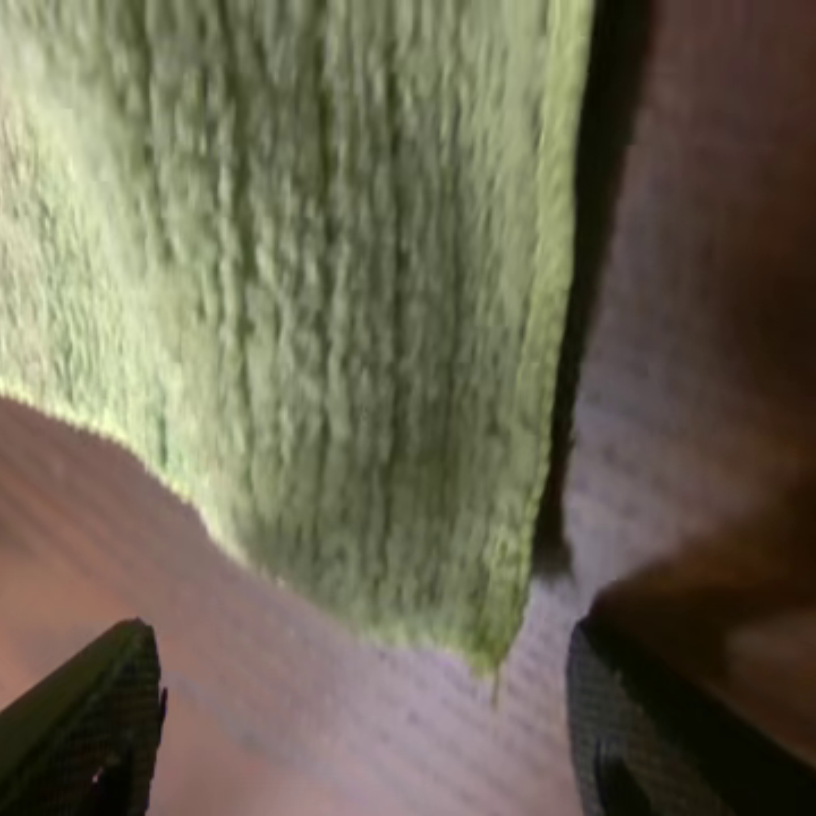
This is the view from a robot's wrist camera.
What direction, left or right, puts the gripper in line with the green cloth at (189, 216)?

Hmm, left.

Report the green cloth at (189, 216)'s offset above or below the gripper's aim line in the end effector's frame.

Go 0.057 metres up.

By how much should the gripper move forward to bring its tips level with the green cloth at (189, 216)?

0.007 metres more.

